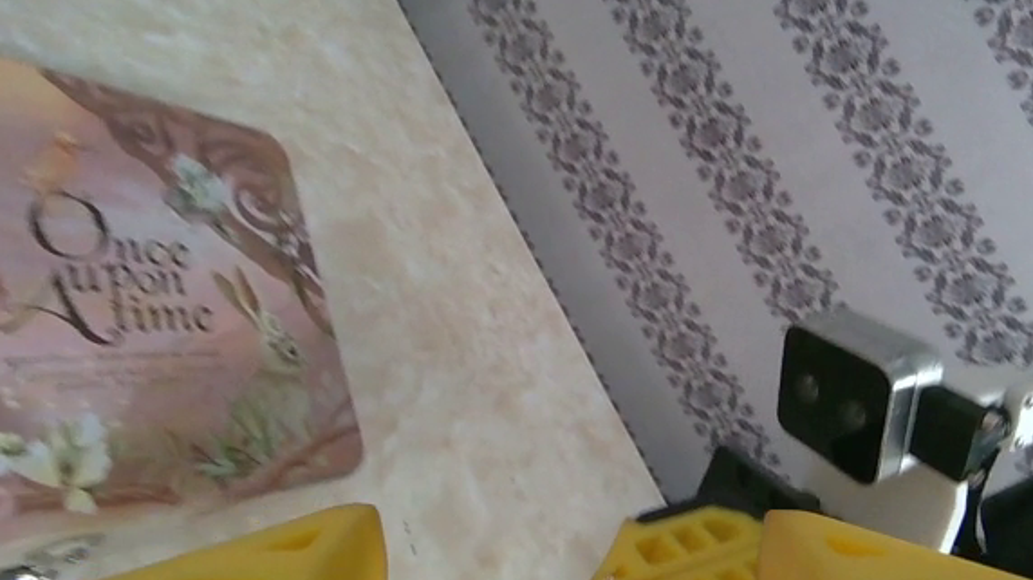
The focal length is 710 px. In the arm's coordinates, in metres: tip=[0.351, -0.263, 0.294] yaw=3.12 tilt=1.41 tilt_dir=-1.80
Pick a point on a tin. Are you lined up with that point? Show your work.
Tin: at (145, 315)
Where the gripper would land if lowered straight down: below the picture
Offset right in the picture ~ -0.023 m
Offset up in the picture ~ 0.143 m
Picture right, in the arm's axes = (cos(yaw), sin(yaw)) = (cos(3.12), sin(3.12)) = (-1.000, 0.022)
Picture up, in the arm's axes = (-sin(yaw), cos(yaw)) = (-0.022, -1.000)
Move = offset right * picture right + offset up * picture up = -0.023 * (-1.000, 0.022) + 0.143 * (-0.022, -1.000) = (0.020, -0.144) m
Goal = tip + move = (0.351, -0.263) + (0.020, -0.144) = (0.371, -0.407) m
Distance to move = sqrt(0.020**2 + (-0.144)**2) = 0.145 m
Lined up (within 0.02 m)? 0.145 >= 0.02, so no
